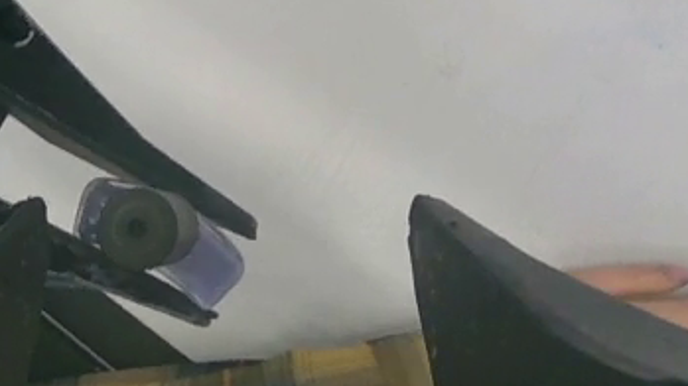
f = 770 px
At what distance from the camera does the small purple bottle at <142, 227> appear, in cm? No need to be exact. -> The depth is 16 centimeters.
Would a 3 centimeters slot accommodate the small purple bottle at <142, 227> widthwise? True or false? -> true
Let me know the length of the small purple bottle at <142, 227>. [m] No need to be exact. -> Best guess, 0.04 meters.
